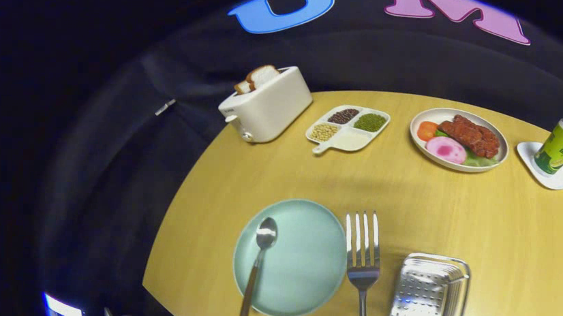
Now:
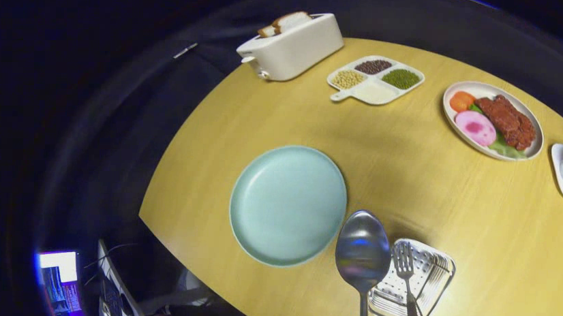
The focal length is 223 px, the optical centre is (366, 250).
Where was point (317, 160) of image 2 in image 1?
[311, 209]
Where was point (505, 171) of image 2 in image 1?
[484, 180]
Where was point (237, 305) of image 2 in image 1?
out of view
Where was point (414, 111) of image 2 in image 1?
[389, 149]
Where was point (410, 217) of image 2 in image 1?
[412, 246]
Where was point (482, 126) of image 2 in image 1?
[451, 147]
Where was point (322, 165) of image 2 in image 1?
[317, 213]
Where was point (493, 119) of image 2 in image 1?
[458, 138]
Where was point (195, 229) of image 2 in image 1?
[201, 293]
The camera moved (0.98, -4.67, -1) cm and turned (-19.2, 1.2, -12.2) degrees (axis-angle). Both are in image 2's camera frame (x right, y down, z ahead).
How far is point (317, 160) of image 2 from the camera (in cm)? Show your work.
In image 1: (311, 209)
Lens distortion: too large to triangulate
Depth by eye ≈ 31.6 cm
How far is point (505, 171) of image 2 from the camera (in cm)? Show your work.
In image 1: (484, 180)
Lens distortion: too large to triangulate
Depth by eye ≈ 30.1 cm
